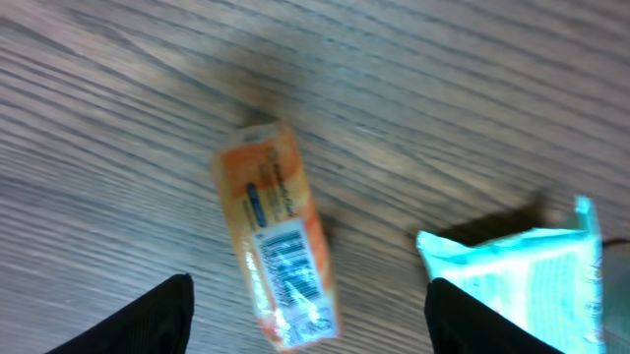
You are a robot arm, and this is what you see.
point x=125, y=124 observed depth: 133 mm.
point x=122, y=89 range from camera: 130 mm.
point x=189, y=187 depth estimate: 142 mm.
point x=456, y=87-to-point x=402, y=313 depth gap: 25 mm.
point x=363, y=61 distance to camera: 139 mm.
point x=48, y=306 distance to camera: 147 mm.
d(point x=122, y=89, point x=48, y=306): 108 mm.
